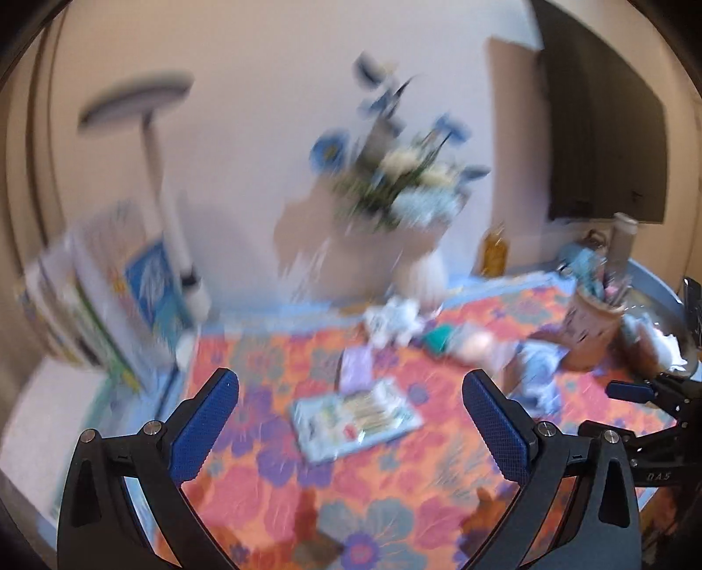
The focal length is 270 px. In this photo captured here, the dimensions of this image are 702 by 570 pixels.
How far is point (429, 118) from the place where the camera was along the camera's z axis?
1.259 ft

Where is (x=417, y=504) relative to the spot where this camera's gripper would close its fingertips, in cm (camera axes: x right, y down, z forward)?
(6.9, 17.6, 7.1)

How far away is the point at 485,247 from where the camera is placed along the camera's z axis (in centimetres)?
53.4

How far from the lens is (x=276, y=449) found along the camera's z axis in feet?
0.888

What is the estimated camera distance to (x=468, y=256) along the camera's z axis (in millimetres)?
542

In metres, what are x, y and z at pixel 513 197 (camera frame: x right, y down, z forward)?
(0.362, -0.207, 0.483)

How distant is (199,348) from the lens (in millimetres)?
400

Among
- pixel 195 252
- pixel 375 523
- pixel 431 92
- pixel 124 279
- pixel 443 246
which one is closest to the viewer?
pixel 375 523

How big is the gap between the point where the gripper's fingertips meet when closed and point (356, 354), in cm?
24.8

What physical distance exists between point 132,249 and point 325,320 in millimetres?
368

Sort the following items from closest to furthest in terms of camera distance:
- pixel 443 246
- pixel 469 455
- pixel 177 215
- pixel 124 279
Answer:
1. pixel 469 455
2. pixel 124 279
3. pixel 177 215
4. pixel 443 246

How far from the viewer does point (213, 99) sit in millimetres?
320

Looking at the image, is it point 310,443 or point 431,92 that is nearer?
point 310,443

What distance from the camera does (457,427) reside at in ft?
0.891

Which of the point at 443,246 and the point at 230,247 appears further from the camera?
the point at 443,246

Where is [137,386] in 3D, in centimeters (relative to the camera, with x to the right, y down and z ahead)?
(-35.1, 15.8, 32.8)

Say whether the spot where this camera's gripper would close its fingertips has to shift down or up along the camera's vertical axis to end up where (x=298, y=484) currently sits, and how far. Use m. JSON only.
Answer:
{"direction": "down", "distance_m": 0.171}

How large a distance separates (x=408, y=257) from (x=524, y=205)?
1.140ft

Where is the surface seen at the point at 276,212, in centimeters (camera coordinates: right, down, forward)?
(-12.4, -13.7, 44.1)

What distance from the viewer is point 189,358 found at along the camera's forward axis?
39.4cm

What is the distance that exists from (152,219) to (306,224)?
0.982ft

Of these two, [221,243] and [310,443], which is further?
[221,243]

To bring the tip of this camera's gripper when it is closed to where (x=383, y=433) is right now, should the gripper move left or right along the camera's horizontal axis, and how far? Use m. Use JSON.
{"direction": "right", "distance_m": 0.040}

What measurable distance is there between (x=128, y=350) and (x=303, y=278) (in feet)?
1.145

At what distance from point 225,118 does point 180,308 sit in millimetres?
371

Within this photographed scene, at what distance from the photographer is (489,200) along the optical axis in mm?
480

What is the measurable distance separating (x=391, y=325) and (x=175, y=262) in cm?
36.8
